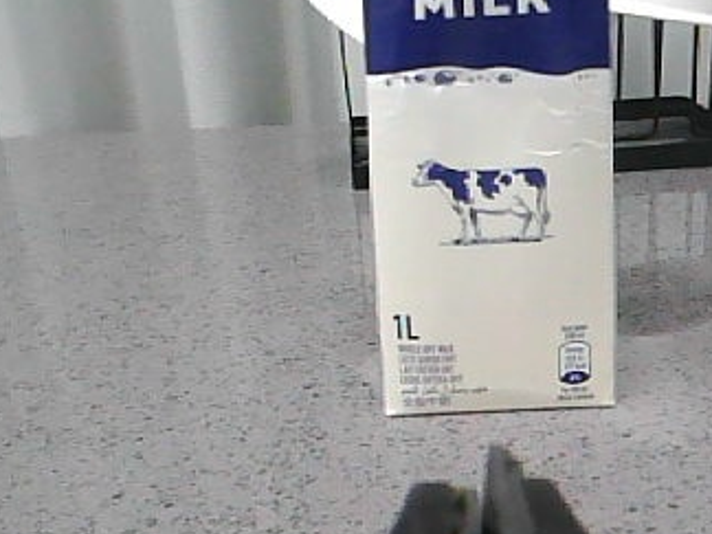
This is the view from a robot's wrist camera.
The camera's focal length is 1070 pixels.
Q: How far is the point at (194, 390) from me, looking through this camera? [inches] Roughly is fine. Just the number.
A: 15
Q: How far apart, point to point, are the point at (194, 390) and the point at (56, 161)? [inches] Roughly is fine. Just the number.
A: 15
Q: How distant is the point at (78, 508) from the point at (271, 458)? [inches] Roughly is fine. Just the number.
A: 2
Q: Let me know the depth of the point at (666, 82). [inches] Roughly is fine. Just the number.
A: 31
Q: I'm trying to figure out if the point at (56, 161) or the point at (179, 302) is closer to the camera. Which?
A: point at (179, 302)
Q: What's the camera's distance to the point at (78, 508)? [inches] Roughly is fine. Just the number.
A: 12
